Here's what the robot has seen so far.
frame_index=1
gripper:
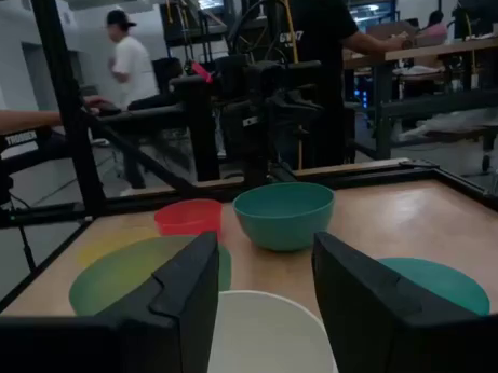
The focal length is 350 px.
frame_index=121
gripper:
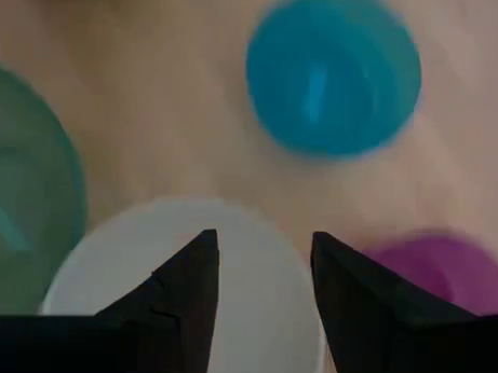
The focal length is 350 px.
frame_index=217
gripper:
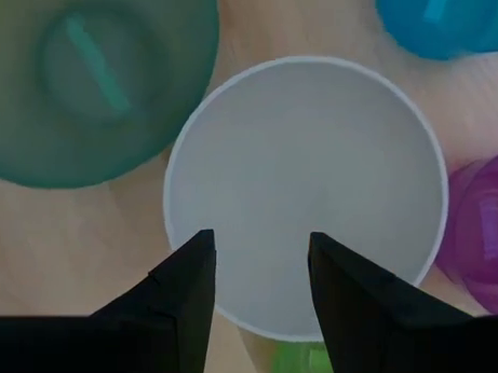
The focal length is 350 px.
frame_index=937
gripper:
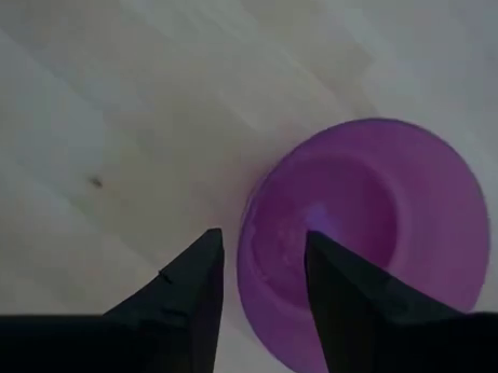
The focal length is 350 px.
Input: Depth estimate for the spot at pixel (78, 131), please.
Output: 6.5 in
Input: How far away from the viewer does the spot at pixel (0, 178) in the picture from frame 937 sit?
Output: 6.2 in
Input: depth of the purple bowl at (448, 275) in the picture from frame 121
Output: 10.7 in
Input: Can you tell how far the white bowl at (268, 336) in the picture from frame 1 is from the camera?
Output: 11.6 in
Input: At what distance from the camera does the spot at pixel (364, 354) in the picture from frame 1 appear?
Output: 2.8 in
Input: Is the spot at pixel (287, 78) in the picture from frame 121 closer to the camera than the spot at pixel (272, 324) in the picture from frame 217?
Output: no
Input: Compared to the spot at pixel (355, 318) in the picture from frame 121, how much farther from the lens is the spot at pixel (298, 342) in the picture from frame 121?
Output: 5.1 in
